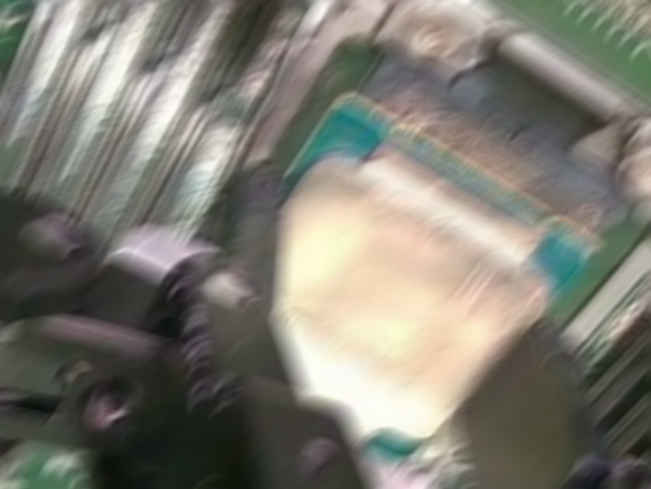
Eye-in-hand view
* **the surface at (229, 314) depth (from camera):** 4 in
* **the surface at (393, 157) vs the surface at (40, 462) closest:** the surface at (393, 157)
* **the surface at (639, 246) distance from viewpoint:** 7 in
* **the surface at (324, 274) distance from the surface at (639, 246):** 3 in
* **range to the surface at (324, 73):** 7 in
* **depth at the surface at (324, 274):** 6 in
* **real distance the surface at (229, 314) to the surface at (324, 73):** 3 in
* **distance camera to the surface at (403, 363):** 6 in
